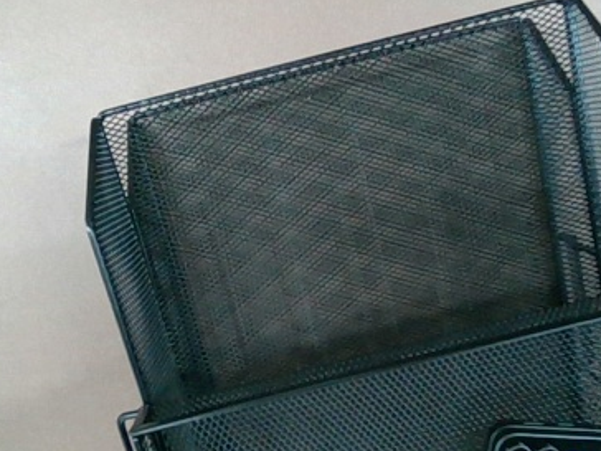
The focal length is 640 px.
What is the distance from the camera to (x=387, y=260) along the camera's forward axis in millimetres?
408

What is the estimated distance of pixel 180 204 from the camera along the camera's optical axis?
39.8 centimetres

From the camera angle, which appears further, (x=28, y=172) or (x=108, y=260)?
(x=28, y=172)

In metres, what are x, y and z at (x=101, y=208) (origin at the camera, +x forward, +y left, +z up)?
(0.289, 0.090, 0.007)

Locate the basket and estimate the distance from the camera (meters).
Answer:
(378,215), 0.404 meters

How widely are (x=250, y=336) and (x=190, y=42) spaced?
0.606 feet

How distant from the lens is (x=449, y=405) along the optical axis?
12.56 inches

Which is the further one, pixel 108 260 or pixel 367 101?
pixel 367 101

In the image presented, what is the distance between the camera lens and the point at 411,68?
39.3cm

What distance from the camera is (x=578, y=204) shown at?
0.37 meters

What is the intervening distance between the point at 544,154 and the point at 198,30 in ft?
0.73

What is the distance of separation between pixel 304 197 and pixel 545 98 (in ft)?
0.51

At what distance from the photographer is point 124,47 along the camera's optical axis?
38.7 cm

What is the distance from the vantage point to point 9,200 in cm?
39.5

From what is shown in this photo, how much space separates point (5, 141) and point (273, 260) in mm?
180

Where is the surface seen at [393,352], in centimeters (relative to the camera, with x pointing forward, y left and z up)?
(26.9, -3.9, -5.4)

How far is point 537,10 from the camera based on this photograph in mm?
367
